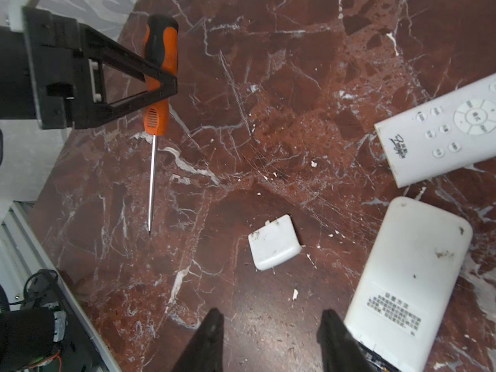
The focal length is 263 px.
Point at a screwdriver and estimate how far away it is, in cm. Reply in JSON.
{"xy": [159, 56], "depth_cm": 23.3}
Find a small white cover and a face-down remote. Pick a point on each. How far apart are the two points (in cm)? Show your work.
Small white cover: at (274, 243), depth ≈ 25.0 cm
Face-down remote: at (409, 278), depth ≈ 18.4 cm
Difference in the image plane ≈ 9.3 cm
Depth difference = 25.0 − 18.4 = 6.6 cm
Distance = √(difference in the image plane² + depth difference²) = √(9.3² + 6.6²) = 11.4 cm
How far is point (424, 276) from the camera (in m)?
0.180
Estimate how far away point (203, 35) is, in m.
0.394
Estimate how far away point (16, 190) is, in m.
0.539
